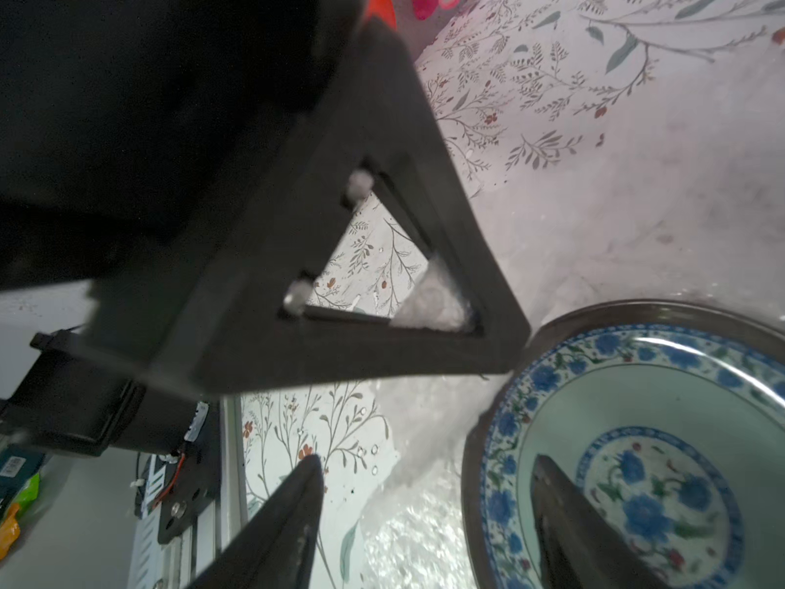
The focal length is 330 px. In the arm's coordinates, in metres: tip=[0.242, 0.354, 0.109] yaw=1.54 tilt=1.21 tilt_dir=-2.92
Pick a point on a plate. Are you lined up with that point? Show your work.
Plate: at (720, 438)
Going straight down, the gripper lands at: (429, 476)
Gap right in the image ≈ 0.080 m
Gap up in the image ≈ 0.019 m
Image right, in the arm's axes = (cos(yaw), sin(yaw)) = (cos(1.54), sin(1.54)) = (0.031, 1.000)
Image up, in the arm's axes = (-sin(yaw), cos(yaw)) = (-1.000, 0.031)
Move = gap right * image right + gap up * image up = 0.080 * (0.031, 1.000) + 0.019 * (-1.000, 0.031) = (-0.017, 0.081) m
Target = tip + move = (0.242, 0.354) + (-0.017, 0.081) = (0.225, 0.435) m
Length of the move = sqrt((-0.017)^2 + 0.081^2) = 0.083 m
Lined up (within 0.02 m)? 0.083 >= 0.02, so no
